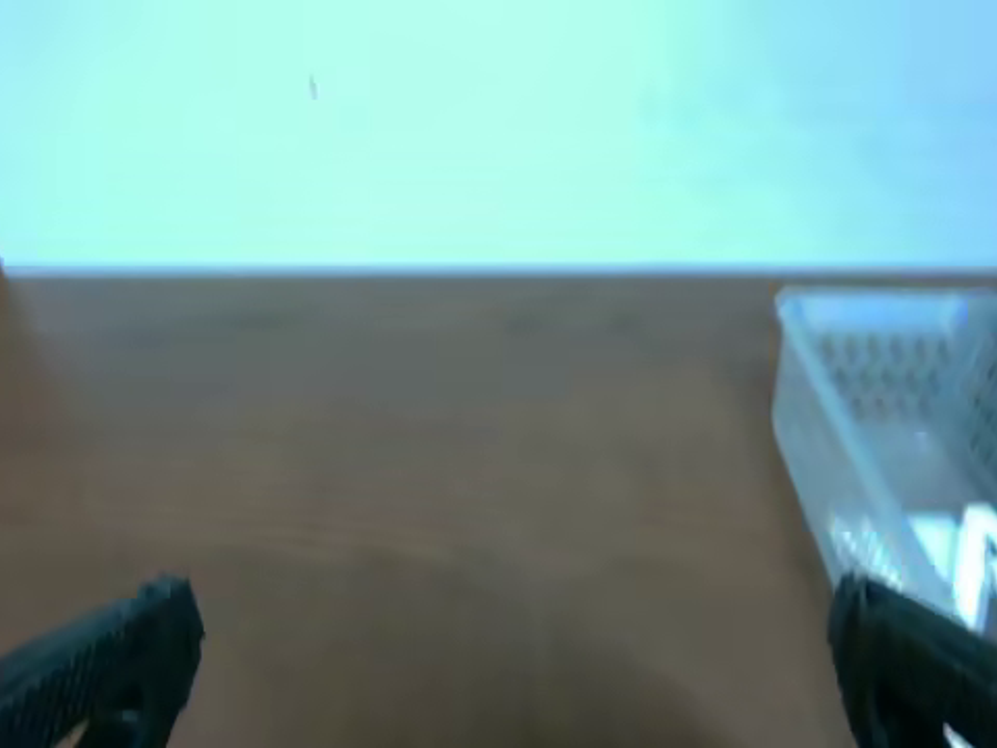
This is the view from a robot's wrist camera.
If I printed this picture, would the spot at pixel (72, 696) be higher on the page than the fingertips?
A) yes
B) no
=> B) no
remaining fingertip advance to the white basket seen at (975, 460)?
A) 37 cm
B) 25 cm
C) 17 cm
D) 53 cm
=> B) 25 cm
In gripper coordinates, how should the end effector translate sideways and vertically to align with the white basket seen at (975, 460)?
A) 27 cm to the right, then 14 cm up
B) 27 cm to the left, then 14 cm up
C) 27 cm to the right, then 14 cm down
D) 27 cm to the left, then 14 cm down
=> C) 27 cm to the right, then 14 cm down
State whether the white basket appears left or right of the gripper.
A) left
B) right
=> B) right
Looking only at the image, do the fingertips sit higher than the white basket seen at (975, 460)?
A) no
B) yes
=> A) no
